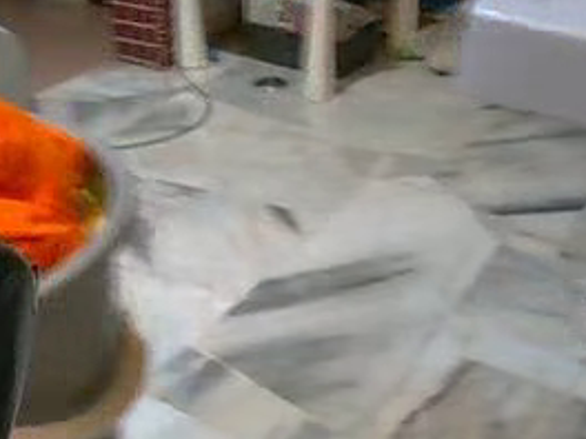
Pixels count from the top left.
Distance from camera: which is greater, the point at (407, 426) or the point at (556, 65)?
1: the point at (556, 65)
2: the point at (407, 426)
2

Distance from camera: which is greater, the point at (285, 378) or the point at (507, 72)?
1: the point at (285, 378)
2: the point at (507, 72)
1

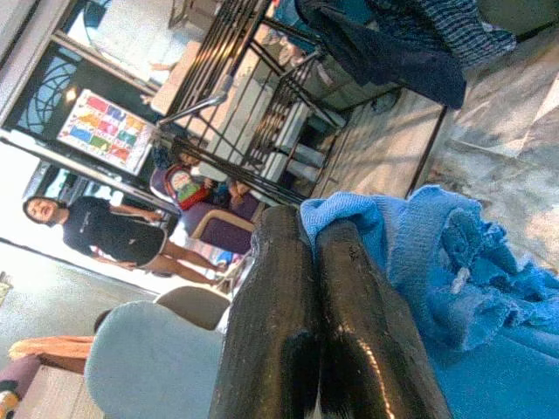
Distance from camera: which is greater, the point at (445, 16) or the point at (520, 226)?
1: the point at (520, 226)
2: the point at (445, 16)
1

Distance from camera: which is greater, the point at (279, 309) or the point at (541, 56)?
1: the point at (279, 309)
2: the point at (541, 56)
2

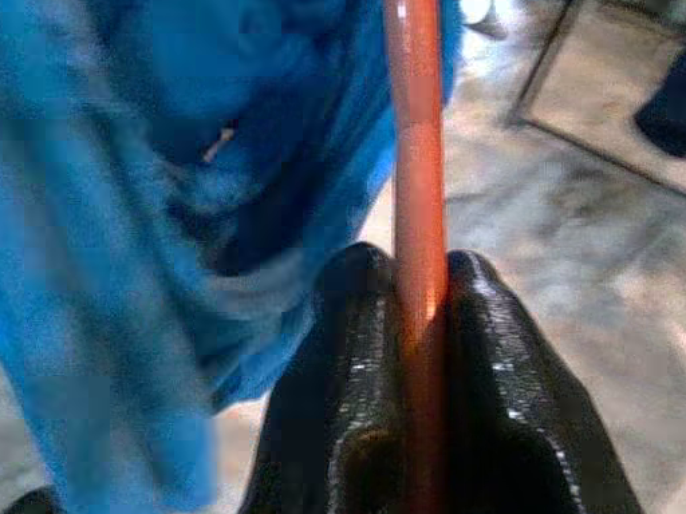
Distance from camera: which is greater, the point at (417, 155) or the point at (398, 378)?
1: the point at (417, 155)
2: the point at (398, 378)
1

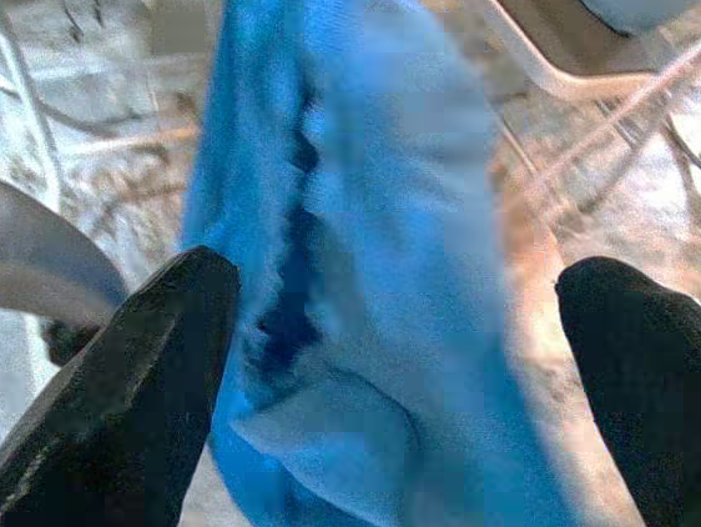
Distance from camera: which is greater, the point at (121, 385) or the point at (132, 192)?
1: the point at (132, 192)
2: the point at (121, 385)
1

